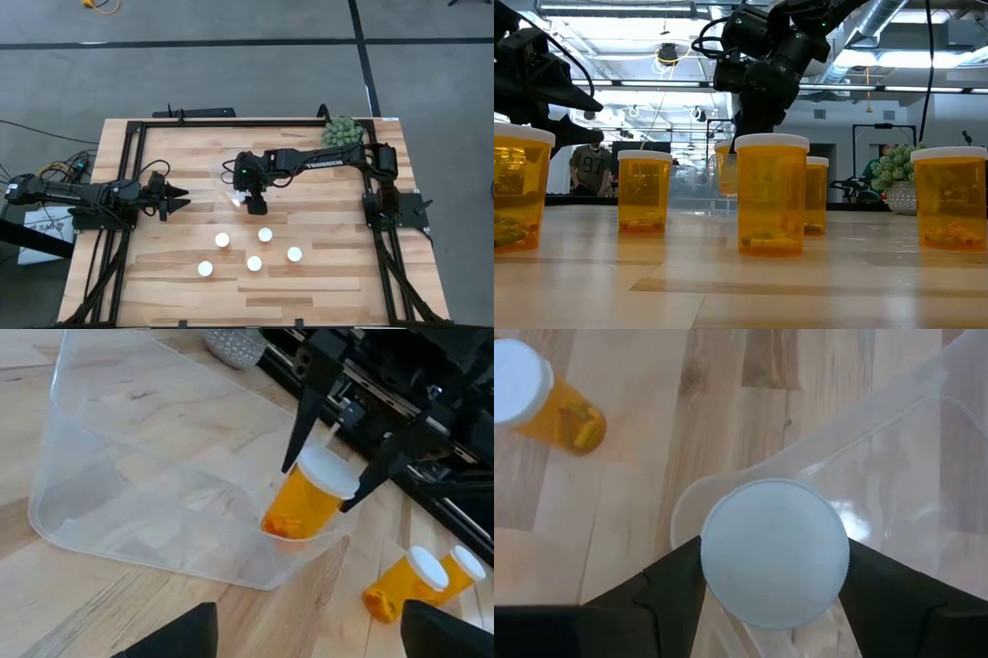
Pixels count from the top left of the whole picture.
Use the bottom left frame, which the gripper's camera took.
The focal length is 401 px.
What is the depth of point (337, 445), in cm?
65.2
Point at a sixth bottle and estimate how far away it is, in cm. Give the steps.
Position in the image: (304, 499)
Edges: (286, 481), (338, 511)
Apparent size = √((338 - 286)² + (511 - 481)²) = 60 px
True size ≈ 4.0 cm
Depth = focal length · true size / apparent size = 401 · 4.0 / 60 = 26.7 cm
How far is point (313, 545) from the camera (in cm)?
27.6
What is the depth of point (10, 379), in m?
0.285
